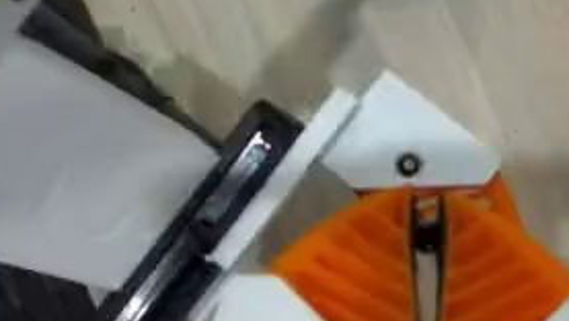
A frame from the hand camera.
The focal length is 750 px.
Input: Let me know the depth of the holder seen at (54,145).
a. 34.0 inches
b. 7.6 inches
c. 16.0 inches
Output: b
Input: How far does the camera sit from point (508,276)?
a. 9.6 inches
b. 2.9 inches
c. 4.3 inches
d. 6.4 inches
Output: c
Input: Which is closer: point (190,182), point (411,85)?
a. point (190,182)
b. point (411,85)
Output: a
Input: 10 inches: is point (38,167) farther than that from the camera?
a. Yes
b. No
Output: b
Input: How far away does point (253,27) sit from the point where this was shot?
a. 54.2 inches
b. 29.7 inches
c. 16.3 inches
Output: c
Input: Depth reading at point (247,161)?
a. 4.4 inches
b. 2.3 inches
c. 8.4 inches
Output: c
